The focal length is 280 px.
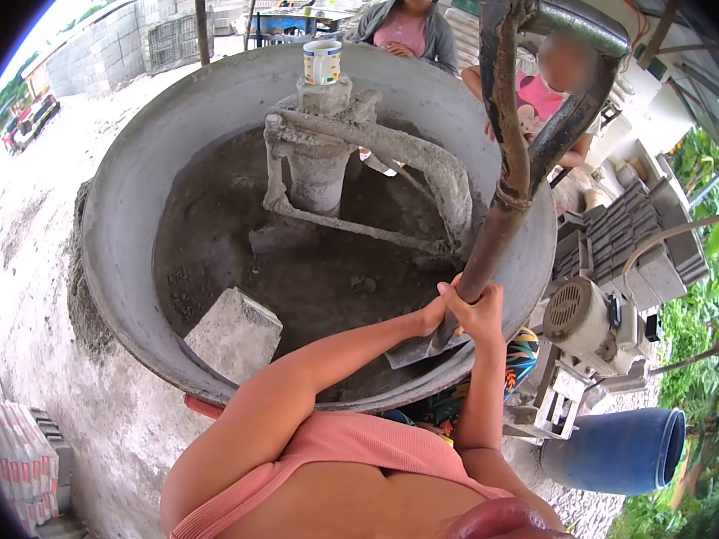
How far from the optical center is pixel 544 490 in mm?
1069

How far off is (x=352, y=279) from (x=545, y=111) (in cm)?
91.5

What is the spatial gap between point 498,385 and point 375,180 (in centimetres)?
100.6

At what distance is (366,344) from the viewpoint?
0.420m

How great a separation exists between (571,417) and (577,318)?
0.458 metres

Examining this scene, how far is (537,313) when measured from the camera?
5.437 ft

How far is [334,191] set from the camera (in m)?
0.834

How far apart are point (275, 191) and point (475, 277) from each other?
63.3cm

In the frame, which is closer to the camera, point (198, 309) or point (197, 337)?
point (198, 309)

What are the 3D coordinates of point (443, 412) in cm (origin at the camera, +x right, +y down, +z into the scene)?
(16.1, 27.4, 46.3)

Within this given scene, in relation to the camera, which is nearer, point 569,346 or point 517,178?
point 517,178

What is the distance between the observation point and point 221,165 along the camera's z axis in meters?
1.091

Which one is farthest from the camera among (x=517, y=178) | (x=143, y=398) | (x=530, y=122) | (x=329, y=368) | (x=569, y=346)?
(x=143, y=398)

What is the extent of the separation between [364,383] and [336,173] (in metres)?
0.618

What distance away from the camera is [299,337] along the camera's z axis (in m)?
0.861

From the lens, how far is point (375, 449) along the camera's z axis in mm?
255

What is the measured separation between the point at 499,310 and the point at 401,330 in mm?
165

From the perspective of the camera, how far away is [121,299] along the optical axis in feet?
1.537

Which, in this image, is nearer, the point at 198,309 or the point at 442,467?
the point at 442,467

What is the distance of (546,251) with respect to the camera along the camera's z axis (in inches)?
21.57

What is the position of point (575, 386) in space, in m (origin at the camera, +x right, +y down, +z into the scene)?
(0.813, 0.431, 0.733)

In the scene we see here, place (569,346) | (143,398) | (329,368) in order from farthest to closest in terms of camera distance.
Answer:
(143,398), (569,346), (329,368)

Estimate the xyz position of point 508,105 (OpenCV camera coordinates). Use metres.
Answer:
(0.075, -0.086, 0.109)
